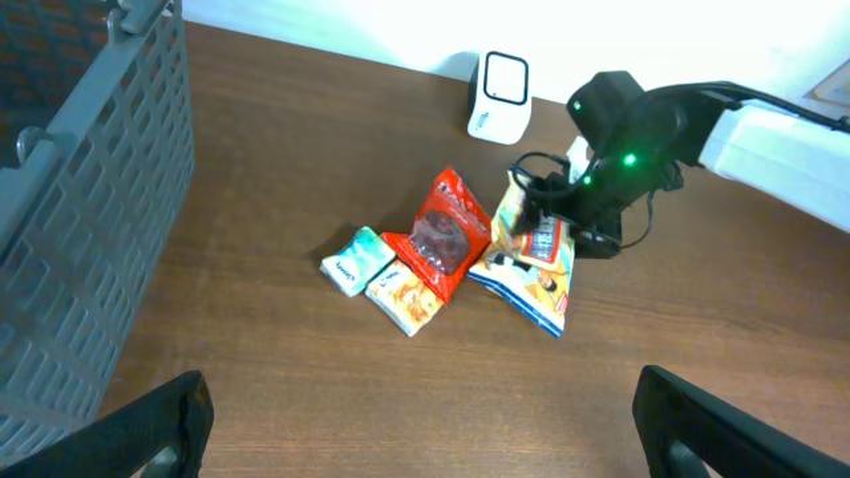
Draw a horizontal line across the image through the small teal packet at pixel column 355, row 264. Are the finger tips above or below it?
The finger tips appear below the small teal packet at pixel column 355, row 264 in the image.

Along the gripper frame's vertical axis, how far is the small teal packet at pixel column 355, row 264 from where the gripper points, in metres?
Go 0.168 m down.

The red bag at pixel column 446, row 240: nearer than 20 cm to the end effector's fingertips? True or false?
False.

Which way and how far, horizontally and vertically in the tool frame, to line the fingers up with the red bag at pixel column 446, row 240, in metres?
Move 0.024 m right and 0.162 m down.

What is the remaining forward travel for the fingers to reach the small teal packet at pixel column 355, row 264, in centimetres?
About 35.4 cm along the axis.

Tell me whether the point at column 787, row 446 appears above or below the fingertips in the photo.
In the photo, the point at column 787, row 446 is below the fingertips.

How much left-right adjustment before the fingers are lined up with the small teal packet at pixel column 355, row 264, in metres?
My estimate is 0.081 m left.

